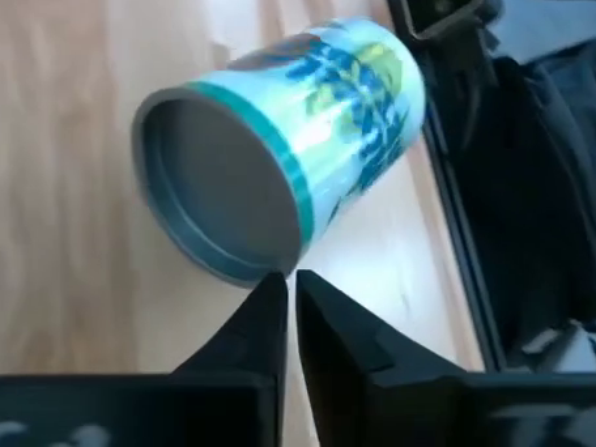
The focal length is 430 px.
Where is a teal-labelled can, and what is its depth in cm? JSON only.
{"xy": [268, 140], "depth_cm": 9.5}
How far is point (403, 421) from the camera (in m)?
0.05
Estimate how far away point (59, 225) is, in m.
0.12
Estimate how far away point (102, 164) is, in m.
0.14
